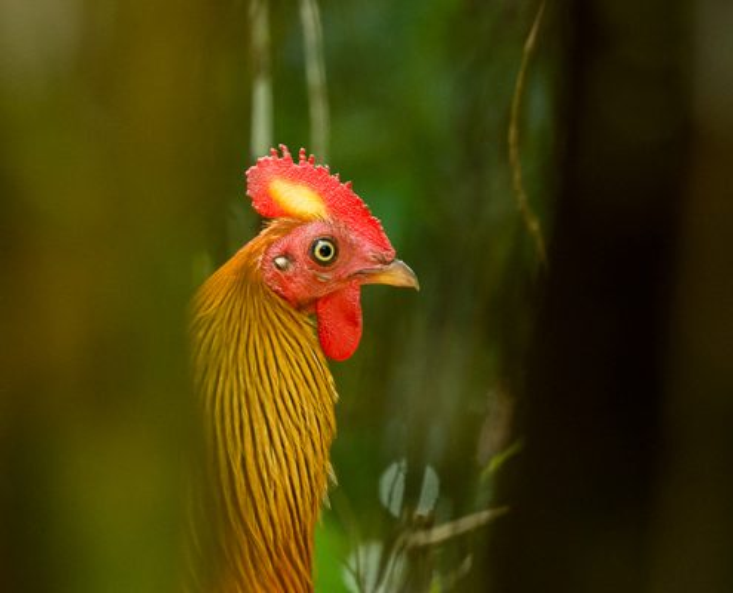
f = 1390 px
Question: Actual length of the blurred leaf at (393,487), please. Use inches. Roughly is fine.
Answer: About 1 in, I think.

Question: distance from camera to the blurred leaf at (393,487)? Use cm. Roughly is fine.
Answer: 62 cm, roughly.

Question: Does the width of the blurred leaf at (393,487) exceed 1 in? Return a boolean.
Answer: false

